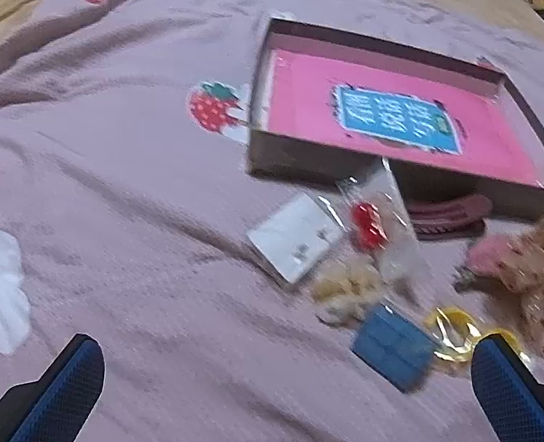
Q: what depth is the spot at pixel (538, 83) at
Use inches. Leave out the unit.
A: 22.6
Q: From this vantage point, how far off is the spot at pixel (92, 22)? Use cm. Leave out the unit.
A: 46.3
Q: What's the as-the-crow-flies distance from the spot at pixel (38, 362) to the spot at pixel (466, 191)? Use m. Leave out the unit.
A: 0.331
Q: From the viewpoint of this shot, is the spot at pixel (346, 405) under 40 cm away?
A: Yes.
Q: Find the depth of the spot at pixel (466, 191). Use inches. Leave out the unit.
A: 13.4
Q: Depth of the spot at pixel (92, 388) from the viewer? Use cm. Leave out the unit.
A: 9.9
